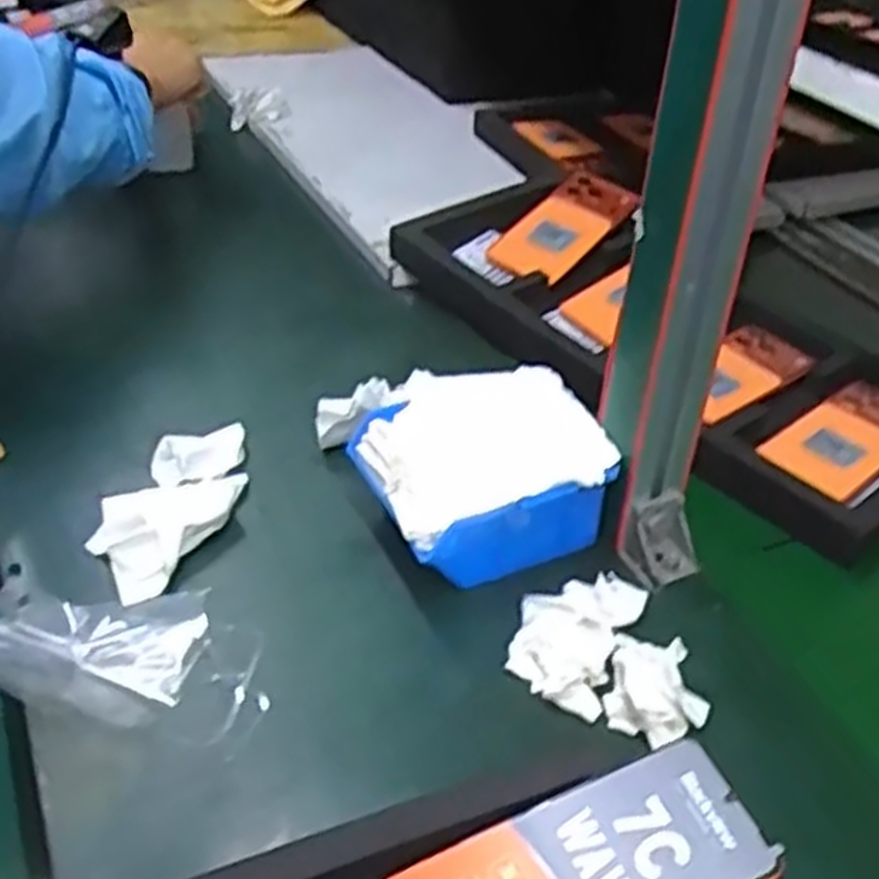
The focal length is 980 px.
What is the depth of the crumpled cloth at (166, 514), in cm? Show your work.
Endpoints: (242, 425), (110, 570)
Real span ≈ 12.9 cm
Span in the image = sqrt((242 - 110)^2 + (570 - 425)^2) = 196 px
Distance = focal length * real span / span in the image = 980 * 12.9 / 196 = 64.5 cm
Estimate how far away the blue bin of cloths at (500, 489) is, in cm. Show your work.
Endpoints: (434, 378), (553, 559)
Real span ≈ 14.1 cm
Span in the image = sqrt((553 - 434)^2 + (559 - 378)^2) = 217 px
Distance = focal length * real span / span in the image = 980 * 14.1 / 217 = 63.7 cm
